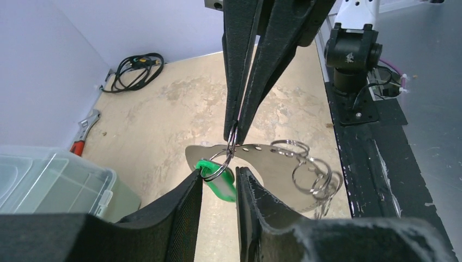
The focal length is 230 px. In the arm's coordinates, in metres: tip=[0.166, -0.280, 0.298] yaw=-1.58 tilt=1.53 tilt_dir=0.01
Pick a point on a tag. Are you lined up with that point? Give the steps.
Tag: at (220, 185)
Spot straight below the gripper: (221, 171)
Error right in the image ≈ -0.003 m
Error up in the image ≈ -0.006 m
Image right, in the arm's axes = (cos(yaw), sin(yaw)) = (cos(-1.58), sin(-1.58)) = (-0.009, -1.000)
Image up, in the arm's axes = (-sin(yaw), cos(yaw)) = (1.000, -0.009)
Move = error right · image right + error up · image up = -0.003 · (-0.009, -1.000) + (-0.006) · (1.000, -0.009) = (-0.006, 0.003) m
Goal = tip + move = (0.166, -0.280) + (-0.006, 0.003) = (0.160, -0.277) m
Length of the move = √((-0.006)² + 0.003²) = 0.007 m
Lined up (within 0.02 m)? 0.007 < 0.02, so yes
